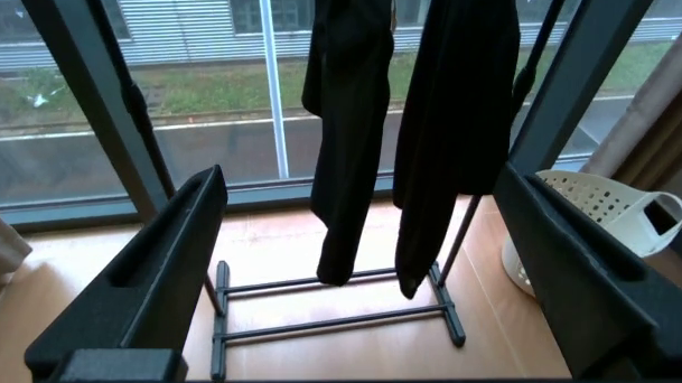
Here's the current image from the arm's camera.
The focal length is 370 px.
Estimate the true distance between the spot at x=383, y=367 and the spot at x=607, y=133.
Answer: Around 112.2 cm
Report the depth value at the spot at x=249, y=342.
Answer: Around 113.6 cm
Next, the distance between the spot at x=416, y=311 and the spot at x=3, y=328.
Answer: Around 129.6 cm
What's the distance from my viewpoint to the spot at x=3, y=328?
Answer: Around 108.8 cm
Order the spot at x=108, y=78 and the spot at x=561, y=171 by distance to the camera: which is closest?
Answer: The spot at x=108, y=78
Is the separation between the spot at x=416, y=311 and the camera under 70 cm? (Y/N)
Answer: N
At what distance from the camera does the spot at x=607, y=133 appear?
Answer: Around 128.8 cm
